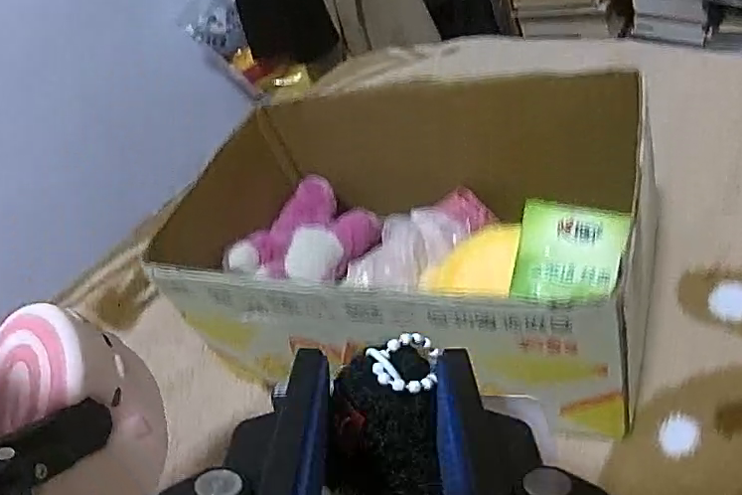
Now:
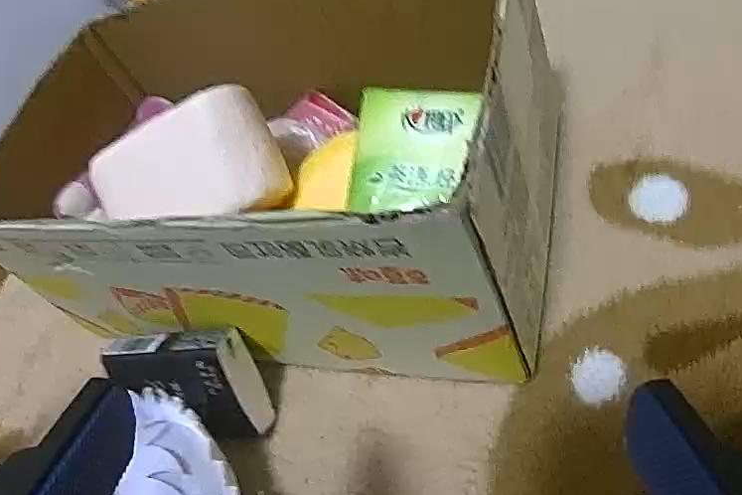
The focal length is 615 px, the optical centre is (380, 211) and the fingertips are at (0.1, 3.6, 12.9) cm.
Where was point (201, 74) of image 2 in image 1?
[359, 162]
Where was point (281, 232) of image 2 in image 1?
[481, 307]
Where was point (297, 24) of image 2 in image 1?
[454, 134]
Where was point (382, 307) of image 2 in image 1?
[534, 369]
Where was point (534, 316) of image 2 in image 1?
[635, 386]
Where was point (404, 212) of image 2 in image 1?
[576, 302]
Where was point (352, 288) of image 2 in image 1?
[517, 353]
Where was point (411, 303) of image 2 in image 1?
[554, 368]
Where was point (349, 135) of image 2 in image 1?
[499, 231]
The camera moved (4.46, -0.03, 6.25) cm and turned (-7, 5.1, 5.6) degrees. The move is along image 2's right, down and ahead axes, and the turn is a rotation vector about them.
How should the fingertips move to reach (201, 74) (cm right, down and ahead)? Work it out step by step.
Same point in image 1: (359, 162)
Lens distortion: too large to triangulate
Depth by eye ≈ 32.5 cm
Right of the camera ≈ -9.9 cm
Down from the camera ≈ -7.6 cm
Offset = (right, down, depth) - fingertips = (-9.9, -7.6, 32.5) - (0.1, 3.6, 12.9) = (-10.0, -11.2, 19.6) cm
Between the fingers? no
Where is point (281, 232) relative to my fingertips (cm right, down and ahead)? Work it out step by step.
Same point in image 1: (481, 307)
Lens distortion: small
Without the rotation = (481, 307) rotated by (7, -5.1, -5.6) degrees = (430, 223)
Disparity in x = 430 - 281 = 149 px
Pixels from centre = 430 - 380 = 50 px
Depth = (focal length * move right - pixels from centre * move ahead) / disparity = (615 * 4.46 - 50 * 6.25) / 149 = (2742.9 - 312.5) / 149 = 2430.4 / 149 = 16.3 cm
Right of the camera = (x - centre x) * depth / focal length = (281 - 380) * 16.3 / 615 = -2.6 cm
Down from the camera = (y - centre y) * depth / focal length = (232 - 211) * 16.3 / 615 = 0.6 cm
Offset = (right, down, depth) - fingertips = (-2.6, 0.6, 16.3) - (0.1, 3.6, 12.9) = (-2.7, -3.0, 3.4) cm
Between the fingers? no
